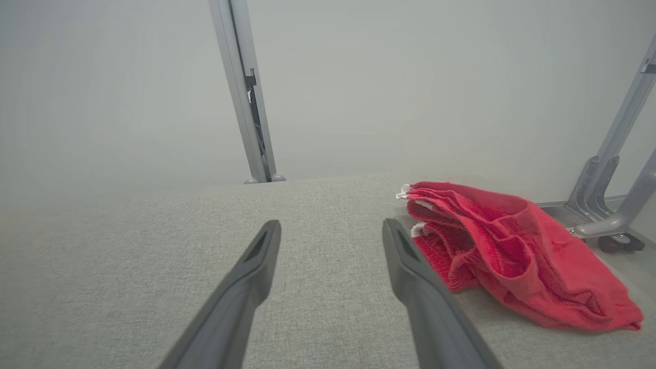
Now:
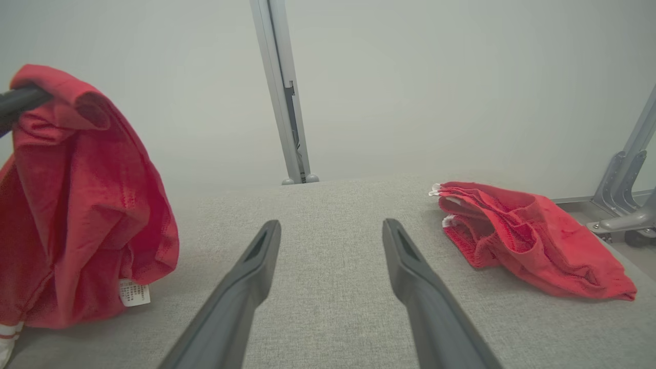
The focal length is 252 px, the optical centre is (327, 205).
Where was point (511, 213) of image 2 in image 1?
[496, 222]
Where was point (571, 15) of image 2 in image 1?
[549, 12]
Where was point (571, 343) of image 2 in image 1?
out of view
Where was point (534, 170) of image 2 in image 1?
[509, 174]
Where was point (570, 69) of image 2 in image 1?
[546, 69]
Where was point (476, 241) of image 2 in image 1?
[451, 256]
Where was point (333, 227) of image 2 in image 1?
[281, 236]
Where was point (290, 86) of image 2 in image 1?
[251, 75]
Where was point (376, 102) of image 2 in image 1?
[347, 96]
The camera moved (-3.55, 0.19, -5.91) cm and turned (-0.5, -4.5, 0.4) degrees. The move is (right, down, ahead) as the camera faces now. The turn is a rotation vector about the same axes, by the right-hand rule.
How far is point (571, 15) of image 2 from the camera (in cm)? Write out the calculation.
Same point in image 1: (549, 12)
Lens distortion: too large to triangulate
Estimated depth ≈ 54.6 cm
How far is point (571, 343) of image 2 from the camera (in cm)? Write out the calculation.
Same point in image 1: out of view, so can't triangulate
Estimated depth ≈ 18.2 cm
